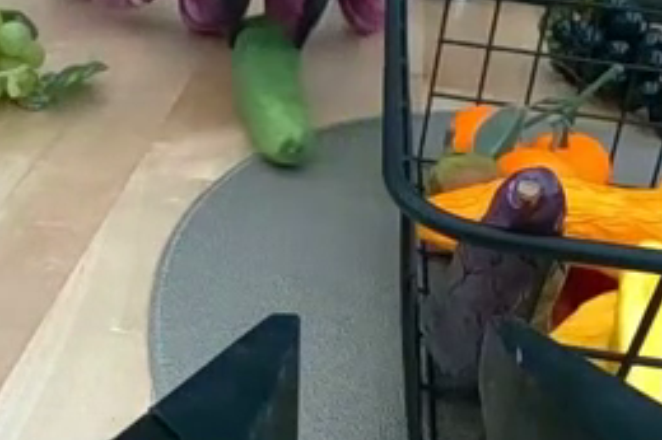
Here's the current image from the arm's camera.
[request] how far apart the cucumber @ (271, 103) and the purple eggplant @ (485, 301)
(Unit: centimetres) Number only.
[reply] 21.0
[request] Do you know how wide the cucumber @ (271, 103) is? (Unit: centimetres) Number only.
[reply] 3.8
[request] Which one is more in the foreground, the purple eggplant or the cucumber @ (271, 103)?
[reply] purple eggplant
